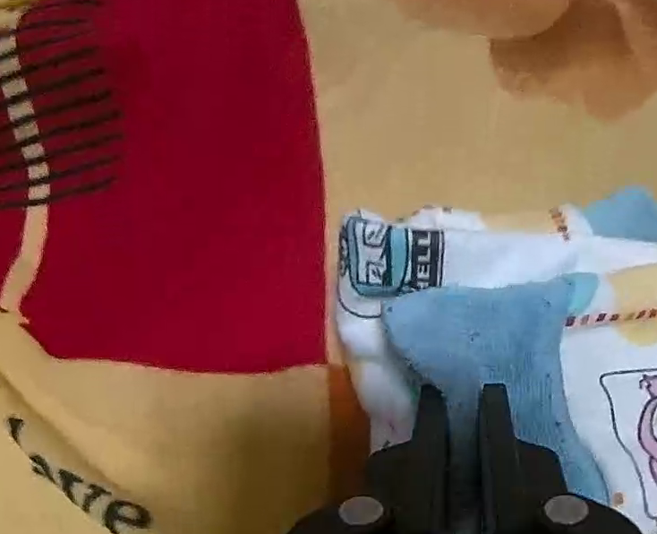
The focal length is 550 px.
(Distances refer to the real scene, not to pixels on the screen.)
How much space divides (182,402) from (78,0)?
0.162 metres

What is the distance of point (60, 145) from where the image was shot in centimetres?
20.0

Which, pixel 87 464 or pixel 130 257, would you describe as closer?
pixel 87 464

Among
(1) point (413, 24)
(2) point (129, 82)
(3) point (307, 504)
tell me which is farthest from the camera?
(2) point (129, 82)

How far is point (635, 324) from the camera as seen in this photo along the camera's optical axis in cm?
12.4

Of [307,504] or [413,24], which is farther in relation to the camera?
[413,24]

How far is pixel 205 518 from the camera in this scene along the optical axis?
0.439ft

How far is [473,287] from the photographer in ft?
0.423

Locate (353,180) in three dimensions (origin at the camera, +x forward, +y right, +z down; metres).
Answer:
(0.177, 0.008, -0.028)

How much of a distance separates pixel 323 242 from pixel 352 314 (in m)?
0.042

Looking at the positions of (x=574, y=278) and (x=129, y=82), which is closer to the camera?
(x=574, y=278)

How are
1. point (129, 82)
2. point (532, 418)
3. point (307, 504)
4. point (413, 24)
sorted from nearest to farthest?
point (532, 418) < point (307, 504) < point (413, 24) < point (129, 82)

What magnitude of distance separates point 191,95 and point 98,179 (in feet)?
0.160

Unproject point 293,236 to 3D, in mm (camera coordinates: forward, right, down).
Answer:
(176, -11, -10)

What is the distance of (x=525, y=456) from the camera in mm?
93

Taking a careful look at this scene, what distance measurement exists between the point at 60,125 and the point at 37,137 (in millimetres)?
14

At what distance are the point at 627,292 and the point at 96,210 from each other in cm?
17.9

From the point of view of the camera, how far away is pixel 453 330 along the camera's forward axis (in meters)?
0.125

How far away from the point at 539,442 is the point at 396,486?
0.041 metres

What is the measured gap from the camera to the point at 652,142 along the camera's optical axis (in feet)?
0.523

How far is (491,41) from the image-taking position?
16.3 centimetres

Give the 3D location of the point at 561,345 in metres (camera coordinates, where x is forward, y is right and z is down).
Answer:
(0.122, 0.055, 0.019)

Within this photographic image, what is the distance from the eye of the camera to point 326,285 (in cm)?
17.0
